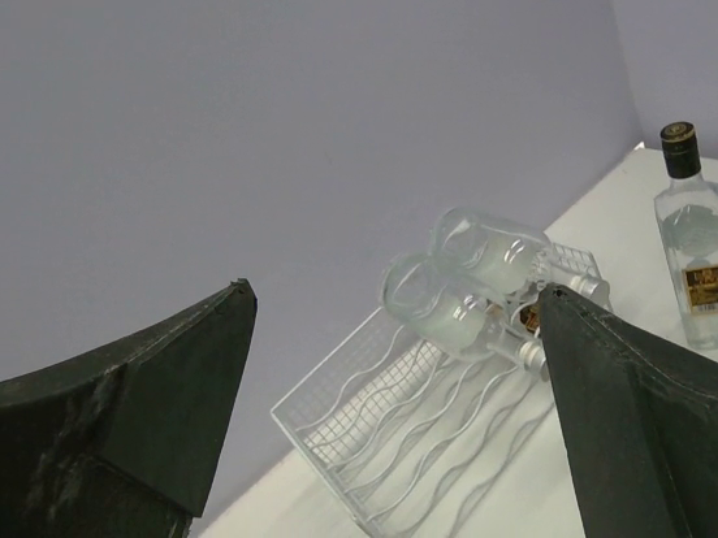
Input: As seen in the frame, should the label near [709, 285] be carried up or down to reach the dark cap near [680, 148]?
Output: up
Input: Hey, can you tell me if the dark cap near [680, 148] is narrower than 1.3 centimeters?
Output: No
